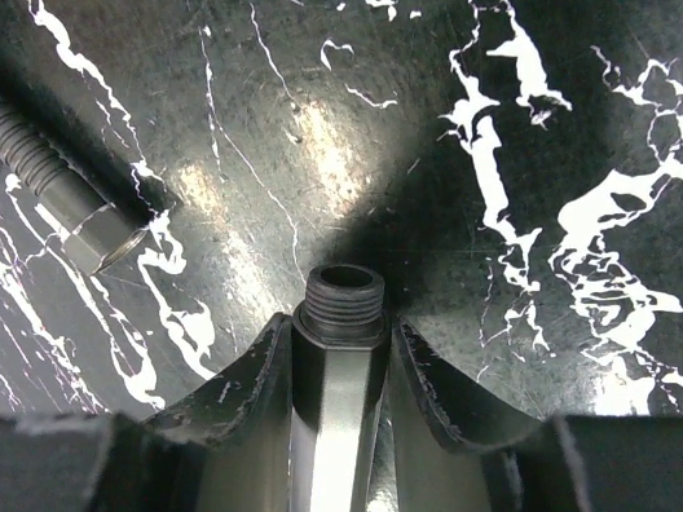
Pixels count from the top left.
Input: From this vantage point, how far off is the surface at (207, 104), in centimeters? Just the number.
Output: 14.2
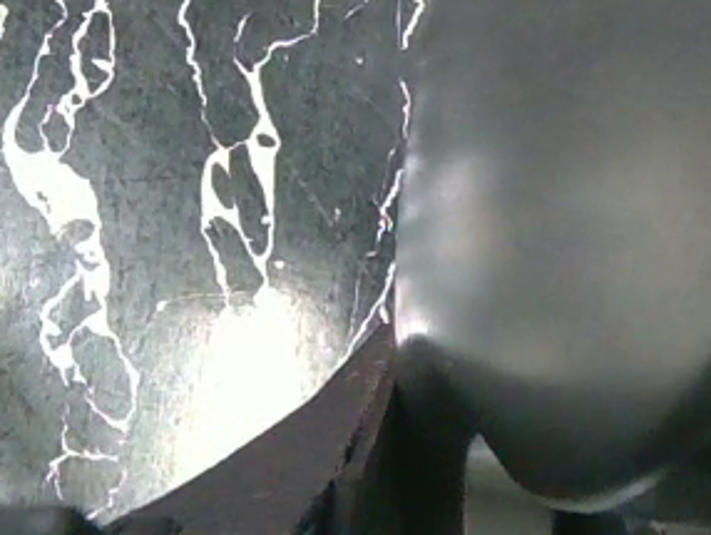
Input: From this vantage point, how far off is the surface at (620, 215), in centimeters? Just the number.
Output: 6.6
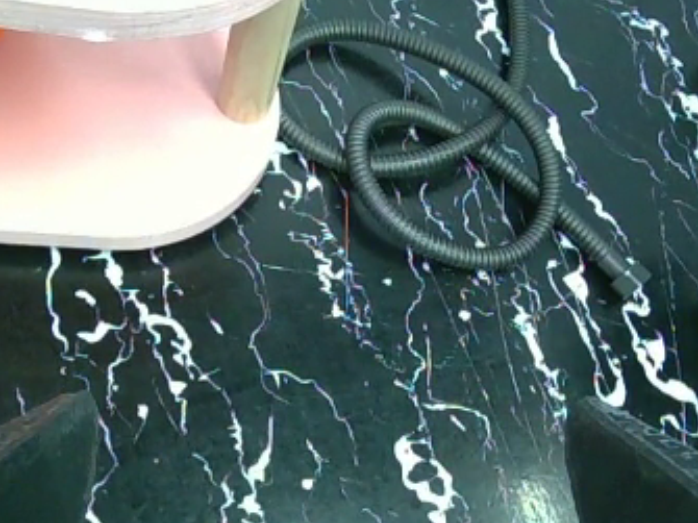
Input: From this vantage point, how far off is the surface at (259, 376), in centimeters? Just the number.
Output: 42.5
